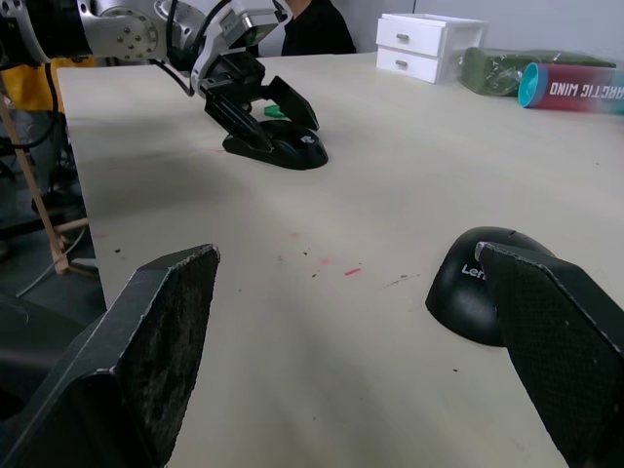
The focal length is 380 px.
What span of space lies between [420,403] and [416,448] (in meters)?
0.02

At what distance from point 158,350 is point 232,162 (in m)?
0.31

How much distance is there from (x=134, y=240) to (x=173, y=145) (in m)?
0.17

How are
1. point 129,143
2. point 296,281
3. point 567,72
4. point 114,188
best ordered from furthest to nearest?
point 567,72
point 129,143
point 114,188
point 296,281

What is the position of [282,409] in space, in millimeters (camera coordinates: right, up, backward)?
(-12, -71, -153)

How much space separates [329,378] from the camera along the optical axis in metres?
0.17

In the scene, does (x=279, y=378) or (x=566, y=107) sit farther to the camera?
(x=566, y=107)

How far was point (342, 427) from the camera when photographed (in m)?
0.15

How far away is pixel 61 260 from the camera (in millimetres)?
1469

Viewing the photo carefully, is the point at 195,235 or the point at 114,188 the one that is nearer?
the point at 195,235

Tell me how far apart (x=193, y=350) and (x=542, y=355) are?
71 mm

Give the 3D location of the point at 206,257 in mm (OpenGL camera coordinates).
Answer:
(-26, -7, -95)

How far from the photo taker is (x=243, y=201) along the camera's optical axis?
0.30 metres

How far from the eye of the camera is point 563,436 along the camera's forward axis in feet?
0.23

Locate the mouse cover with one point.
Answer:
(478, 287)

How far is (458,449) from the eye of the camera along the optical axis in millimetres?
140

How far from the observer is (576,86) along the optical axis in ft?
1.84

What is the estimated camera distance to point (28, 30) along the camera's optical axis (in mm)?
317
